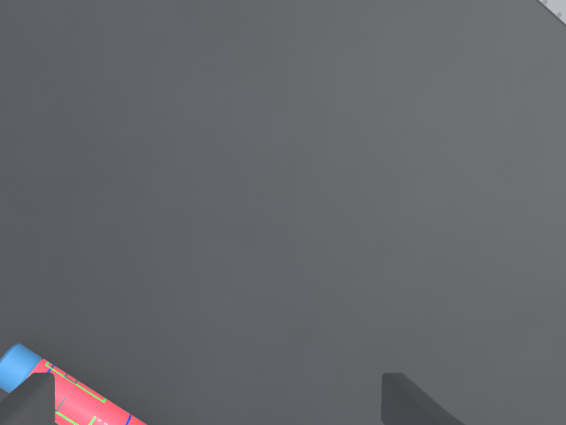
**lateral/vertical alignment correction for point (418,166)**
7.3 cm to the right / 7.6 cm up

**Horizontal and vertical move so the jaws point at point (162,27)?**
2.0 cm to the left / 12.5 cm up

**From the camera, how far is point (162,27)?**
approx. 16.5 cm

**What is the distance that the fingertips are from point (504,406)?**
approx. 11.6 cm

